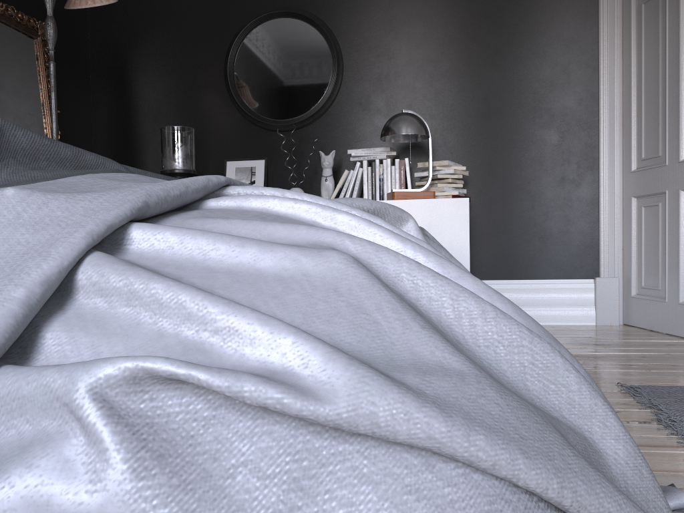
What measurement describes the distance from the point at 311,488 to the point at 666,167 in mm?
3899

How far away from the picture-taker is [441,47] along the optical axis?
14.2 ft

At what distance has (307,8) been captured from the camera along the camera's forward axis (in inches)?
176

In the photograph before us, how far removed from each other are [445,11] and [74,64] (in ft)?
9.30

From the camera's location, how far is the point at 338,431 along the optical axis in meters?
0.50

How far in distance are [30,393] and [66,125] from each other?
453 cm

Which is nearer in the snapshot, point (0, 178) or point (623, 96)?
point (0, 178)

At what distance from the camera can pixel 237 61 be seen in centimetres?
453

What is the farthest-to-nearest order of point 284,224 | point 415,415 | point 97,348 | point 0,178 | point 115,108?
point 115,108 → point 0,178 → point 284,224 → point 97,348 → point 415,415

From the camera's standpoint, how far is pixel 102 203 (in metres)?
0.68

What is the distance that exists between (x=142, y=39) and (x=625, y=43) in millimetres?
3587

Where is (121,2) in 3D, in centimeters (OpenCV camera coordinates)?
(-174, -211, 469)

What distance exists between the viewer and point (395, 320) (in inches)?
23.7

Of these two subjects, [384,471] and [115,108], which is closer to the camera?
[384,471]

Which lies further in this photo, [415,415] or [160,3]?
[160,3]

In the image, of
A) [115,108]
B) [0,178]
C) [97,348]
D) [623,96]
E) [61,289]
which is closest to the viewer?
[97,348]

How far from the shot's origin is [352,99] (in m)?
4.44

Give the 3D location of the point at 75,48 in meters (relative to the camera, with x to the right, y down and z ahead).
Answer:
(-2.05, -1.70, 4.57)

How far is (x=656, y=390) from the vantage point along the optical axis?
234 cm

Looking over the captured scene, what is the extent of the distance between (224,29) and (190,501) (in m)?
4.67

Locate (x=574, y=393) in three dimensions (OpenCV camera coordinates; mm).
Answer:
(284, 153, 723)

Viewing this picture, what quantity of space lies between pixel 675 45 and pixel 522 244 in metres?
1.55

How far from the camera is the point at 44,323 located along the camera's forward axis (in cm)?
55
